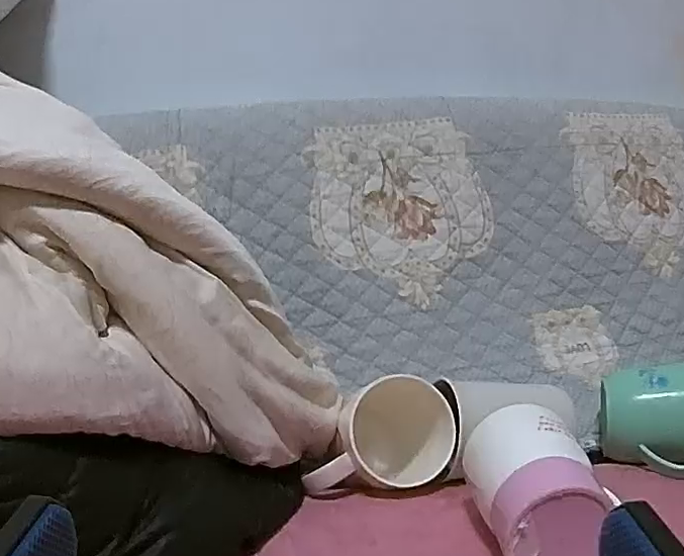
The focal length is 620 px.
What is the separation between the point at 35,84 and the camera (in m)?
0.695

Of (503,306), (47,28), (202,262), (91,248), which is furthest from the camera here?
(47,28)

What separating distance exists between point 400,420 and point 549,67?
1.770ft

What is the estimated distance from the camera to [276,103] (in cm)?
67.0

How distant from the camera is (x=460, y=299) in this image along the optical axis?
0.625 metres

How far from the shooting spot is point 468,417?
17.50 inches

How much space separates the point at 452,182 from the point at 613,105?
0.245 m

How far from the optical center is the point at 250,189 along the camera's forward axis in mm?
634

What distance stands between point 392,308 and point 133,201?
1.058 feet

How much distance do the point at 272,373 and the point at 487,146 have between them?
0.389 metres

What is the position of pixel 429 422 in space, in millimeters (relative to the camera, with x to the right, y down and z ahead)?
(65, 106, 448)

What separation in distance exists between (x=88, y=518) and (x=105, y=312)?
128mm

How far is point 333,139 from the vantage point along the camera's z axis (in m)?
0.651

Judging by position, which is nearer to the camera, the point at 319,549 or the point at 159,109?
the point at 319,549

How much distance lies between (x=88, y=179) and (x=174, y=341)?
0.109 m

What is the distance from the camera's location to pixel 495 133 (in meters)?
0.664

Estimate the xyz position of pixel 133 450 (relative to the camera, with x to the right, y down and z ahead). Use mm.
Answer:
(-112, 92, 312)

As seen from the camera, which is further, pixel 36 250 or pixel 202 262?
pixel 202 262

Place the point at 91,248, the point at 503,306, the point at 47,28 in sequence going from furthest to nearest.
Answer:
1. the point at 47,28
2. the point at 503,306
3. the point at 91,248

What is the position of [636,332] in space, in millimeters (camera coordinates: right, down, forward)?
(320, 55, 622)

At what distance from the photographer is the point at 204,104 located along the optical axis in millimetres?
715

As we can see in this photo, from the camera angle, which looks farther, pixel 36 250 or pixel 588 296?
pixel 588 296

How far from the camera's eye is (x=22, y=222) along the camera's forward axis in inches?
12.86
